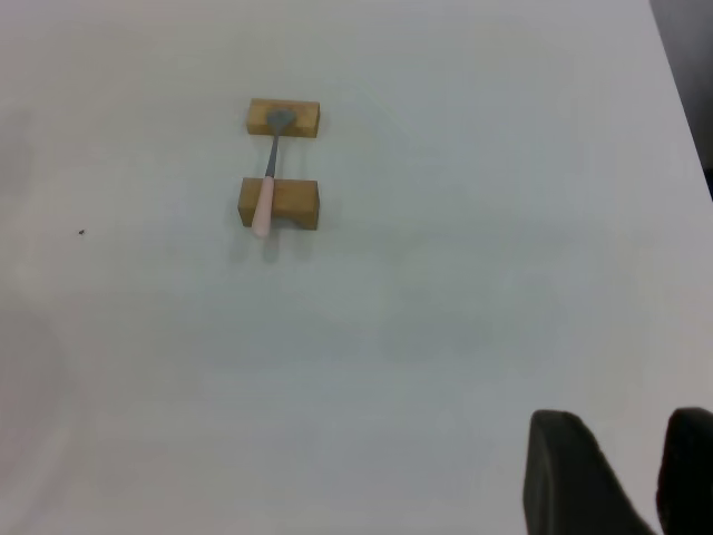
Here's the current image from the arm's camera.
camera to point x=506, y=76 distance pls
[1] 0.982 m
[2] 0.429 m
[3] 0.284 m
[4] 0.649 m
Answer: [4]
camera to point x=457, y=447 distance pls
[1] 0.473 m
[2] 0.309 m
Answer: [1]
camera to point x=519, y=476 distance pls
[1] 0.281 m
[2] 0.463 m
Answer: [2]
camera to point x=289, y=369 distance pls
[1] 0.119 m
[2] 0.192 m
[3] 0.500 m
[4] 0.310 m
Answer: [3]
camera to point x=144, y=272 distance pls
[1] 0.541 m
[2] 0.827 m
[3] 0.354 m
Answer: [1]
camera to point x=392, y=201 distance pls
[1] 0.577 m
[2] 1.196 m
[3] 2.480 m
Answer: [1]
